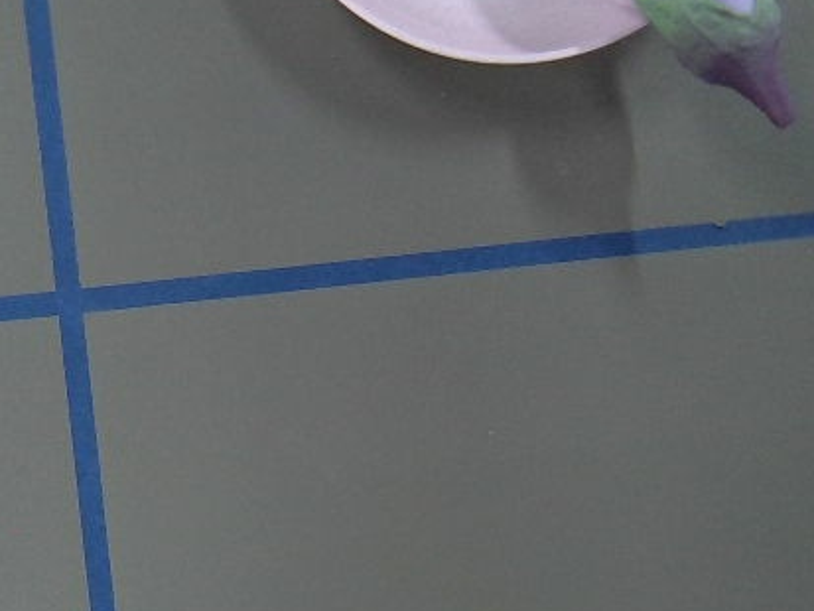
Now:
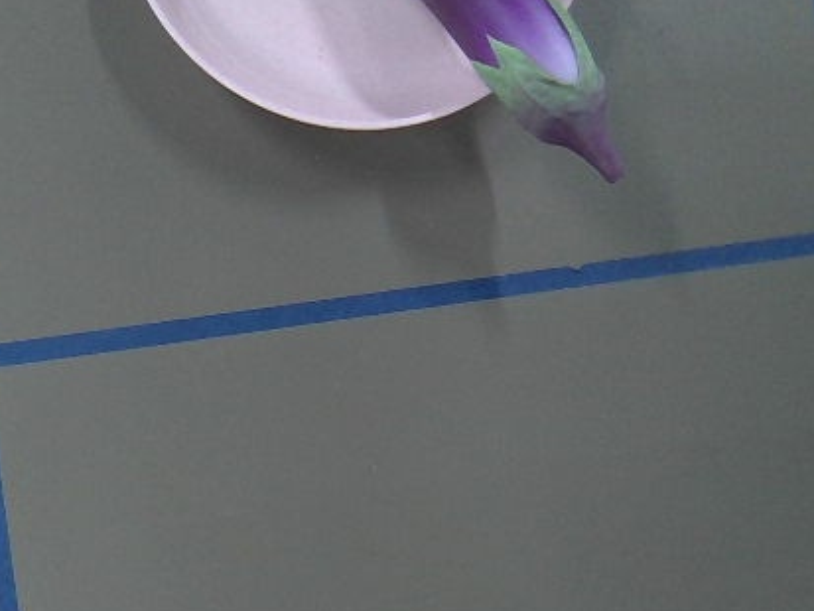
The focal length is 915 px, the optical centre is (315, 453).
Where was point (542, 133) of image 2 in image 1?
[706, 71]
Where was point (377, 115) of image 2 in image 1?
[514, 48]
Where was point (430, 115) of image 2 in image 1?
[575, 49]
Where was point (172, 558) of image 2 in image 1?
[272, 522]
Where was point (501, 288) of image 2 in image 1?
[637, 244]
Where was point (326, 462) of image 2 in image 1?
[439, 425]
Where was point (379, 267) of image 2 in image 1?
[506, 216]
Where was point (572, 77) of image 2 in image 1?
[747, 8]
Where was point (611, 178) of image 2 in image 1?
[782, 123]
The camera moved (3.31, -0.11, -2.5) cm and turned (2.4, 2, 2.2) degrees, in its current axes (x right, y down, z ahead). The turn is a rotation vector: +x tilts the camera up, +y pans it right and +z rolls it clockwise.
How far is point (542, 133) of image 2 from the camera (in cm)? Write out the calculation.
Same point in image 1: (706, 71)
Lens distortion: small
Corrected for the turn = (706, 71) rotated by (-2.4, -2, -2.2) degrees = (649, 107)
Parallax in x = 649 - 542 = 107 px
Pixels from centre = 649 - 315 = 334 px
Depth = (focal length · move right - pixels from centre · move ahead) / parallax = (915 · 3.31 - 334 · (-2.5)) / 107 = (3028.65 - (-835)) / 107 = 3863.65 / 107 = 36.1 cm
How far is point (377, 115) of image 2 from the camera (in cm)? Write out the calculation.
Same point in image 1: (514, 48)
Lens distortion: small
Corrected for the turn = (514, 48) rotated by (-2.4, -2, -2.2) degrees = (463, 89)
Parallax in x = 463 - 377 = 86 px
Pixels from centre = 463 - 315 = 148 px
Depth = (focal length · move right - pixels from centre · move ahead) / parallax = (915 · 3.31 - 148 · (-2.5)) / 86 = (3028.65 - (-370)) / 86 = 3398.65 / 86 = 39.5 cm
